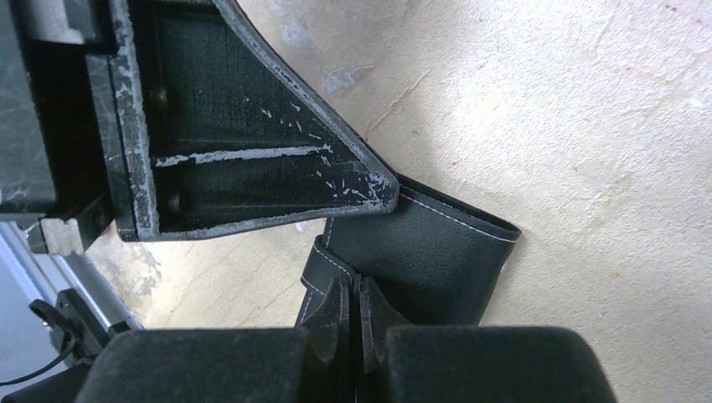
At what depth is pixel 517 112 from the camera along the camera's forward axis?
13.7cm

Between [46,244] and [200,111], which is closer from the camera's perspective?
[46,244]

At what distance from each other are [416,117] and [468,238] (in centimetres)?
5.8

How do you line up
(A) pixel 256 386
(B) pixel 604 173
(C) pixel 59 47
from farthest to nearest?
(B) pixel 604 173 > (C) pixel 59 47 > (A) pixel 256 386

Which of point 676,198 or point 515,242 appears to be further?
point 515,242

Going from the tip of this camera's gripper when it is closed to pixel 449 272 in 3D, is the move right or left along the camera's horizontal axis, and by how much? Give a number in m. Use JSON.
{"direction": "right", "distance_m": 0.035}

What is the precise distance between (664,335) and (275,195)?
14.1 cm

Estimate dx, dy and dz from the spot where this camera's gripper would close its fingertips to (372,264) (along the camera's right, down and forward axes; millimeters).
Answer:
(7, -11, 7)

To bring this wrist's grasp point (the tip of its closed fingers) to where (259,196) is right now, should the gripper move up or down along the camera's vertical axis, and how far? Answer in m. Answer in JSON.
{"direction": "up", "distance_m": 0.039}

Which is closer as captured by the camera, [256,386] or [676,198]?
[256,386]

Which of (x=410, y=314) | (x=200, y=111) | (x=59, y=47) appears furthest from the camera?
(x=410, y=314)

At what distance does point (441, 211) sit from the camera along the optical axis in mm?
134

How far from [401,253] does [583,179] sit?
7.1cm

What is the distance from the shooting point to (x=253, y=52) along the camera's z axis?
0.323 ft

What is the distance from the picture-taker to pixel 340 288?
126 mm

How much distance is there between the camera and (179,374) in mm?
32

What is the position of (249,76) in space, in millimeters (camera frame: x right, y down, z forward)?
(-32, -36, 102)

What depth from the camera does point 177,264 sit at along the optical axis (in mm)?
257

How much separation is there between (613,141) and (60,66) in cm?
16.0

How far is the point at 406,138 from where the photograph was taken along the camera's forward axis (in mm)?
160

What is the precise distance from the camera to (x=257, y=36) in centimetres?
9.6

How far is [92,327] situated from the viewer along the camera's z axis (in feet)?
1.063

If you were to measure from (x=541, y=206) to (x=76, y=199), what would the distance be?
0.478ft

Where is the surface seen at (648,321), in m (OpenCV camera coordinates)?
(0.100, 0.040, 0.126)

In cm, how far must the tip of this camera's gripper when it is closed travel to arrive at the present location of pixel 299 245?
6.3

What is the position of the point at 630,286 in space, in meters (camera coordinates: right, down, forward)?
(0.094, 0.029, 0.127)

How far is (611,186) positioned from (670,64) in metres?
0.041
